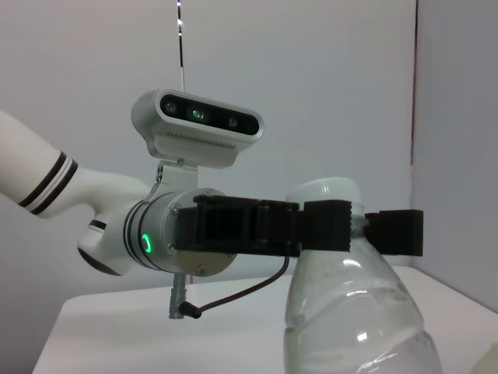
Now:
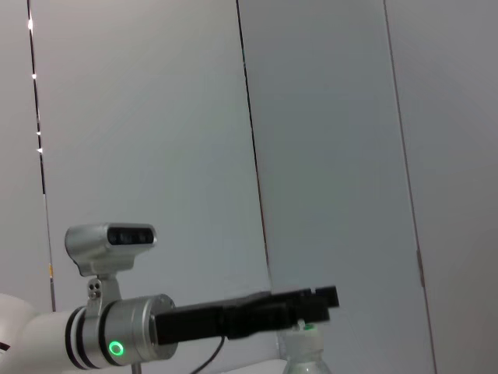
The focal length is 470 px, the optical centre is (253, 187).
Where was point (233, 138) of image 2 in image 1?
[392, 11]
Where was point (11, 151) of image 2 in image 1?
[150, 17]
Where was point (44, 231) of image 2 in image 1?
hidden
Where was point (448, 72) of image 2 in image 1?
out of view
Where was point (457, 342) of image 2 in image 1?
out of view
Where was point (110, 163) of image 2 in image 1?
[248, 36]
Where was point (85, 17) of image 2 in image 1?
out of view
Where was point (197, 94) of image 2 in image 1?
out of view
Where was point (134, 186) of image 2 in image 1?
[272, 64]
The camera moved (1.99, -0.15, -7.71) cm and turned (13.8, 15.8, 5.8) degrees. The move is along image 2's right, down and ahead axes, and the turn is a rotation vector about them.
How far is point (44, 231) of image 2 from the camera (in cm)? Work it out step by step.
Same point in image 1: hidden, so can't triangulate
Estimated depth ≈ 77.3 cm
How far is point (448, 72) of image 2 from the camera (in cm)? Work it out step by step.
Same point in image 1: out of view, so can't triangulate
Estimated depth ≈ 55.3 cm
